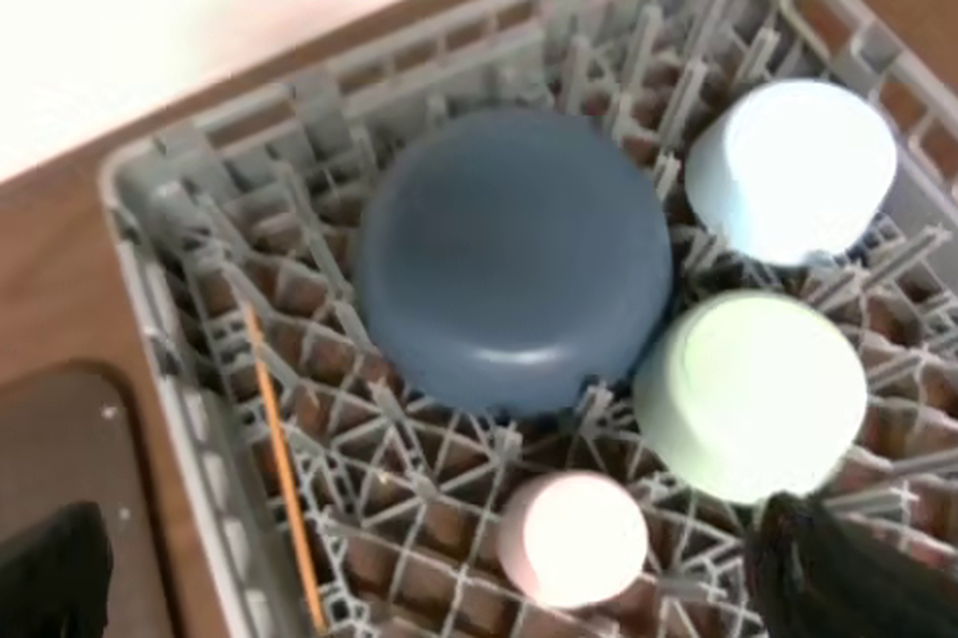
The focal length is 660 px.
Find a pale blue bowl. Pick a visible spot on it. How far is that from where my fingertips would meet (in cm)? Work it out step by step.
Where the fingertips would meet: at (418, 556), depth ≈ 9.5 cm
Pale blue bowl: at (790, 167), depth ≈ 37.7 cm
Forward = object depth − fingertip depth = 37.7 − 9.5 = 28.2 cm
Right of the fingertips ≈ 21.5 cm
Down from the fingertips ≈ -12.0 cm
Distance = √(forward² + right² + down²) = √(28.2² + 21.5² + (-12.0)²) = 37.4 cm
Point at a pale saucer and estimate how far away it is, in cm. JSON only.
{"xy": [750, 391], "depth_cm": 33.2}
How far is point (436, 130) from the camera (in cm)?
40.4
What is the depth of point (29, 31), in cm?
45.2
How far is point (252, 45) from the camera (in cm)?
54.7
